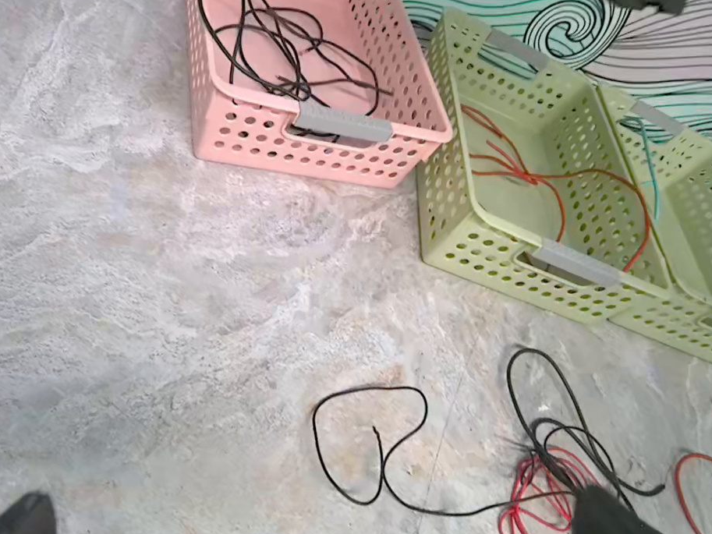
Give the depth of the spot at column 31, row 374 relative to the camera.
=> Maybe 0.282 meters.
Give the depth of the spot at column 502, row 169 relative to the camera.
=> Maybe 0.604 meters.
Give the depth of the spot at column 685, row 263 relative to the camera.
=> Maybe 0.690 meters.
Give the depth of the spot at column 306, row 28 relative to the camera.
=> Maybe 0.561 meters.
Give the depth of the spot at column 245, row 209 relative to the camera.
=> Maybe 0.406 meters.
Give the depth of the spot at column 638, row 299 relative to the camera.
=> Maybe 0.491 meters.
